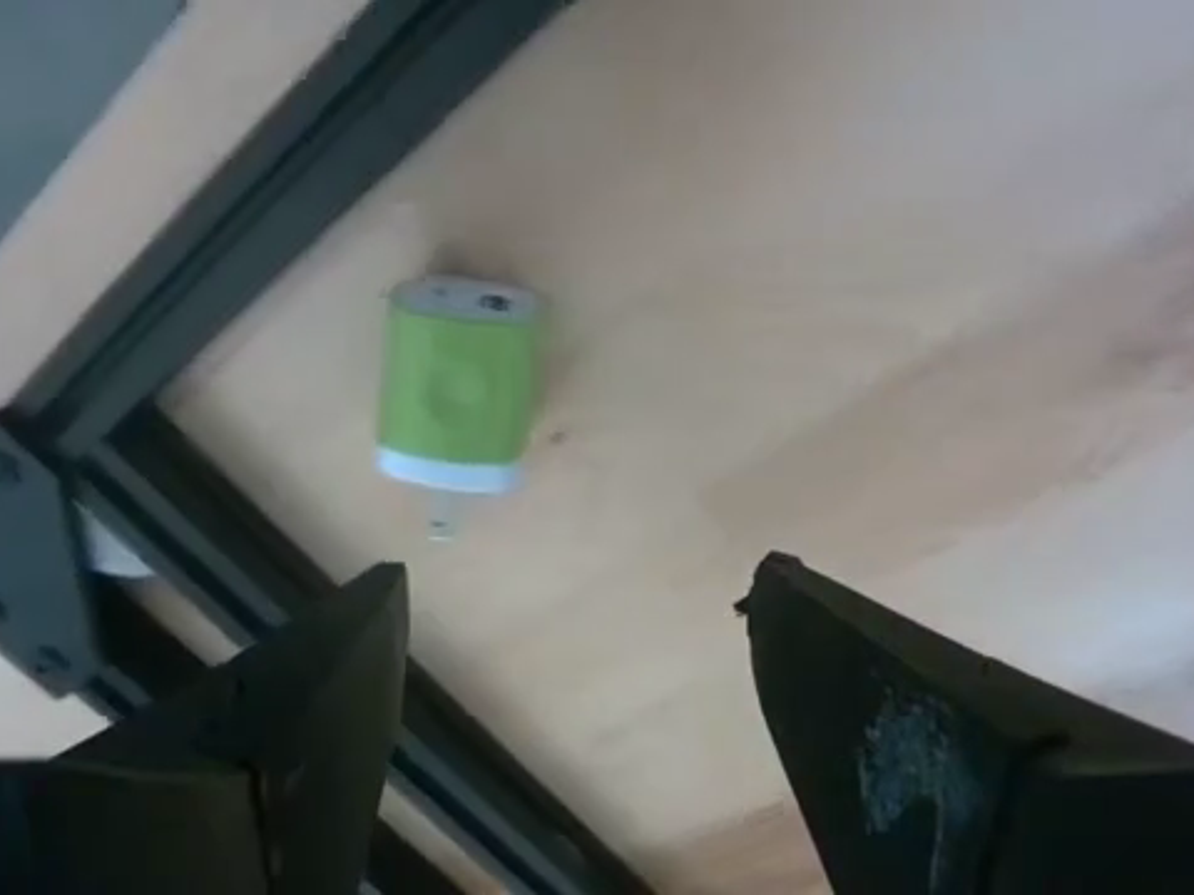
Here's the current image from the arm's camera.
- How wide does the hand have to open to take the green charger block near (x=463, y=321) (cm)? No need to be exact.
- 3 cm wide.
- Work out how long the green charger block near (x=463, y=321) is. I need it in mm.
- About 44 mm, I think.
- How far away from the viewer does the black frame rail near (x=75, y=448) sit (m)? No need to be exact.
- 0.20 m from the camera.
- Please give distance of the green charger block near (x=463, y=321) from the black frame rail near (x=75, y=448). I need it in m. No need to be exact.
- About 0.11 m.
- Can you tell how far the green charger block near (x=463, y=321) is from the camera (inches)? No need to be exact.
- 6 in, roughly.
